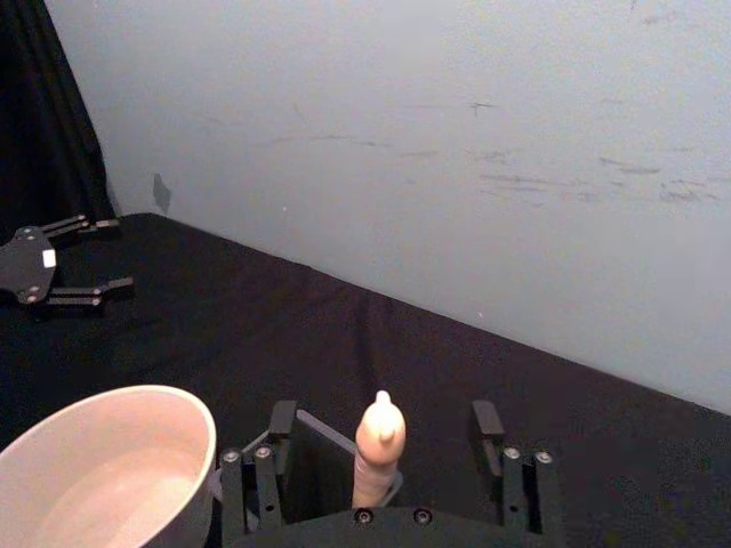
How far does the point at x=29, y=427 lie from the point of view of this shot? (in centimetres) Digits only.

39

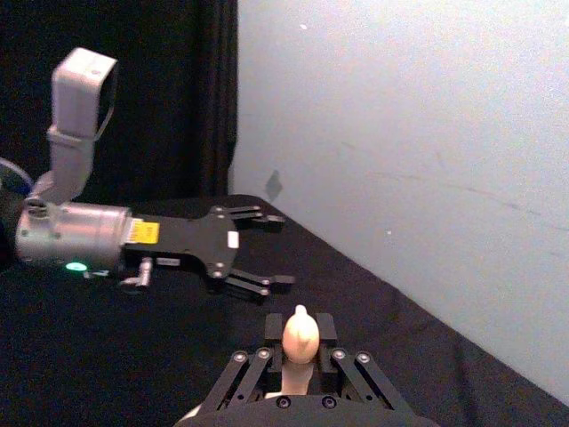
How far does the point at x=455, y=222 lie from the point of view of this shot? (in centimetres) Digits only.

44

